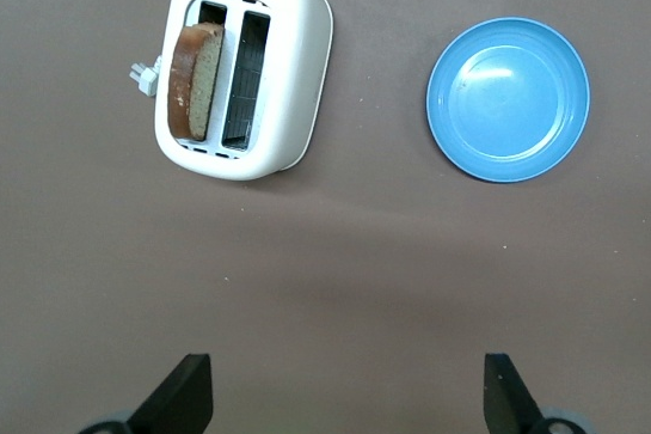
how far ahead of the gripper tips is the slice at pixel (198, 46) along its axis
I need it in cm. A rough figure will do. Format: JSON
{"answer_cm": 24}
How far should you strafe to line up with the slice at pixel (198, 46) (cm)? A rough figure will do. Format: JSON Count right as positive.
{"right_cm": -14}
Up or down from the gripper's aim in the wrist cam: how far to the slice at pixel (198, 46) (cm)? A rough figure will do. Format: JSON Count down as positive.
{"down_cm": -16}
